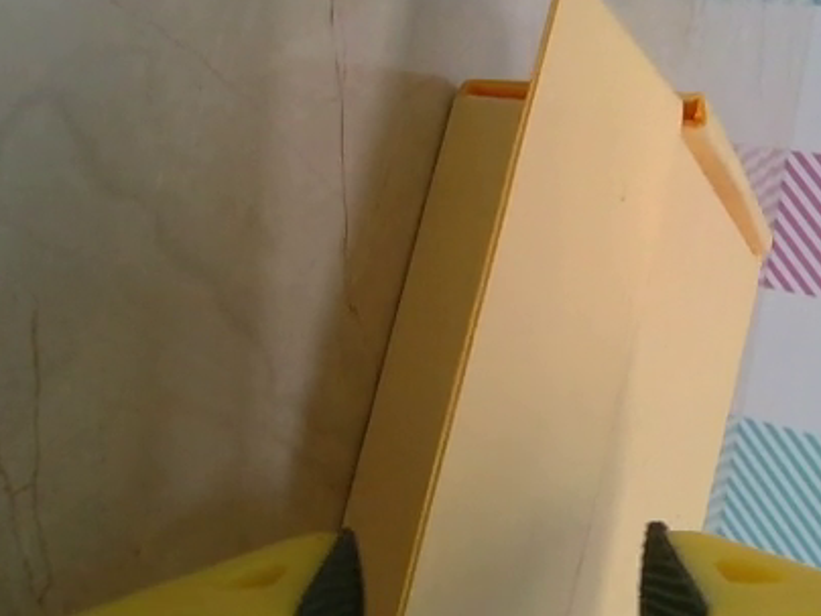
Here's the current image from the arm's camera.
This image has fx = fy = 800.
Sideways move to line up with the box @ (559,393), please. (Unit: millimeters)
right: 7
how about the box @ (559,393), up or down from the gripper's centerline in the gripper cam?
up
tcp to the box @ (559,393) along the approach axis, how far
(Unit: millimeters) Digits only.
11
